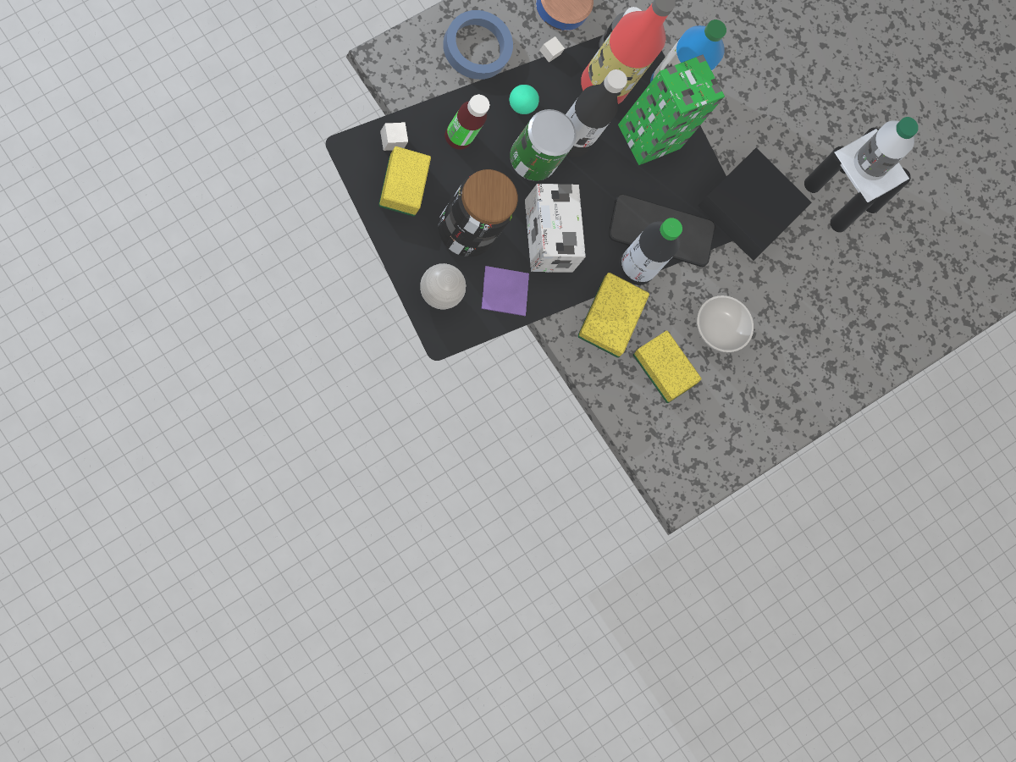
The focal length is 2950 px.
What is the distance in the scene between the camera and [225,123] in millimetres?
5179

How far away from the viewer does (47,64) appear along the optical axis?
5.124 metres

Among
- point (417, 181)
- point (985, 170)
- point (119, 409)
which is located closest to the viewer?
point (417, 181)

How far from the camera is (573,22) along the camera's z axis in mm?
4516

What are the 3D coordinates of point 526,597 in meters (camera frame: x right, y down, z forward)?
(0.031, 0.371, 5.060)

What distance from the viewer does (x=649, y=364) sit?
4.381 metres

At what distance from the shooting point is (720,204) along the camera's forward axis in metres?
4.472

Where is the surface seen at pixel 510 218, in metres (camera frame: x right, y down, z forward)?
(0.003, -0.235, 4.280)

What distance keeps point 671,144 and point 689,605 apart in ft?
3.282

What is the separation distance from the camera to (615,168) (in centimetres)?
449.4

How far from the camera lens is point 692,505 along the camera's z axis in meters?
4.361

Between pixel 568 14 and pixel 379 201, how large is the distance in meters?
0.432

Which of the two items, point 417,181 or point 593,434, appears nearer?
point 417,181

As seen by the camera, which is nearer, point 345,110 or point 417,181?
point 417,181

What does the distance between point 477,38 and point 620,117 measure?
0.249m

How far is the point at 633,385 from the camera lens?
14.417 ft

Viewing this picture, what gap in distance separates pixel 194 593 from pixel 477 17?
1107 mm
